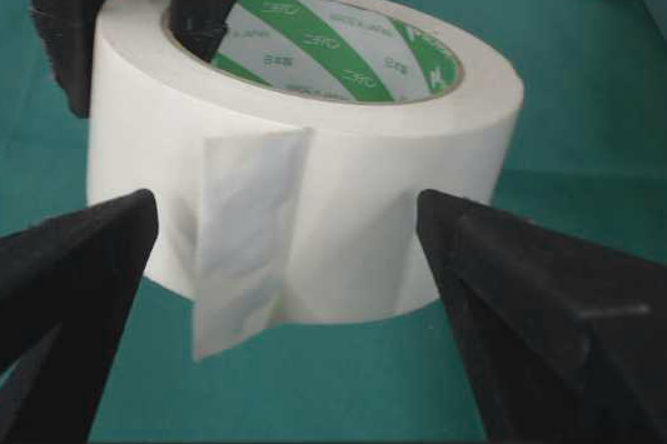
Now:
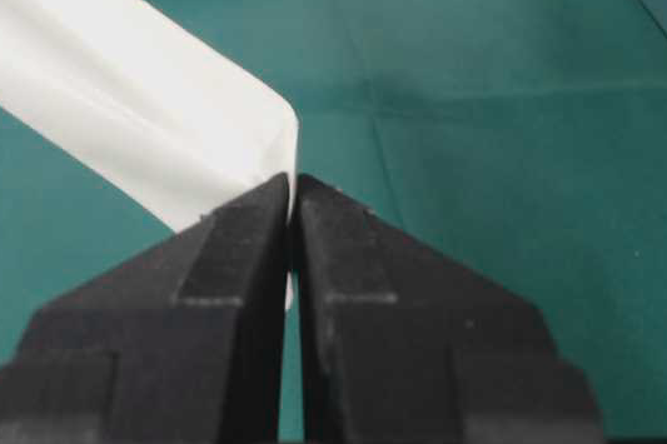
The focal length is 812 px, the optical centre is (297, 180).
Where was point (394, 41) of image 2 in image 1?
hidden
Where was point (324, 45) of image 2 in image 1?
hidden
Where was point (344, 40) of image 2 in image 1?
hidden
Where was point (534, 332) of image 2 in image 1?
on the gripper
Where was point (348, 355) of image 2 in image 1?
on the gripper
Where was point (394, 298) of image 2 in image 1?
on the gripper
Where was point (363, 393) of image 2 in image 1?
on the gripper
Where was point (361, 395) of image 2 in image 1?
on the gripper
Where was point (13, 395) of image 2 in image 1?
on the gripper
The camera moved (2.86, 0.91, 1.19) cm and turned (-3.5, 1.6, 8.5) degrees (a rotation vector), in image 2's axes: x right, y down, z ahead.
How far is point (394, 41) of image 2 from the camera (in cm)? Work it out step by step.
In image 1: hidden, so can't triangulate
Depth by eye ≈ 40.5 cm
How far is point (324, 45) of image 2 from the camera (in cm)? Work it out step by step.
In image 1: hidden, so can't triangulate
Depth by eye ≈ 40.3 cm
